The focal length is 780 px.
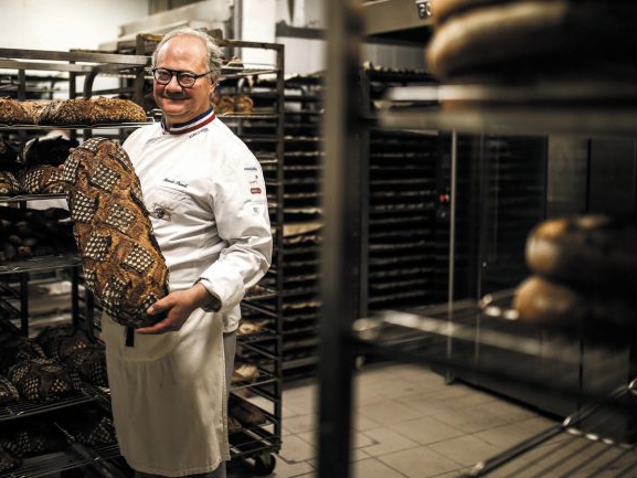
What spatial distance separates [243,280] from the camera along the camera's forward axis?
7.55ft

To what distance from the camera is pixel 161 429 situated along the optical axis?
2.38m

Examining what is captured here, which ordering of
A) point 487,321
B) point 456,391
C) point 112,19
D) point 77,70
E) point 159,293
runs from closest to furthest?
point 487,321
point 159,293
point 77,70
point 456,391
point 112,19

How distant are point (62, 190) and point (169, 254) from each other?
2.14 ft

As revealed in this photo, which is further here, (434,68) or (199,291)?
(199,291)

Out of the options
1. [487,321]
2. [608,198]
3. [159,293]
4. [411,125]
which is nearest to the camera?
[411,125]

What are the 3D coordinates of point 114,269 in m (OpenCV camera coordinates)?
(-0.56, 0.08, 2.10)

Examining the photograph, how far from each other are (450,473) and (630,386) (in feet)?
6.88

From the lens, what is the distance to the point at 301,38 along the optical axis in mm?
5177

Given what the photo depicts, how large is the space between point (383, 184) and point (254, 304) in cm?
146

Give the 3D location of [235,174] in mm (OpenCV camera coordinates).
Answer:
(-255, -197, 2383)

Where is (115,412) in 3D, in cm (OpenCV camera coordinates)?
(-66, 56, 249)

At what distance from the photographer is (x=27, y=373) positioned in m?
2.76

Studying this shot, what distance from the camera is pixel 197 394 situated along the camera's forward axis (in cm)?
238

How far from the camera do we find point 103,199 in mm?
2173

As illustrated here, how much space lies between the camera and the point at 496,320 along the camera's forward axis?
1.85 m

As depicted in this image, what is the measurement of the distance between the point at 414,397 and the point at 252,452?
152 cm

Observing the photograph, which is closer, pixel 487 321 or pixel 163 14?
pixel 487 321

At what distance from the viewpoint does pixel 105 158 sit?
7.33ft

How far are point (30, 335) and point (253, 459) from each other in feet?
5.75

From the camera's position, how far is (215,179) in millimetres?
2360

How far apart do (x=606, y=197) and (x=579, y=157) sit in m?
0.27

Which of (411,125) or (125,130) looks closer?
(411,125)
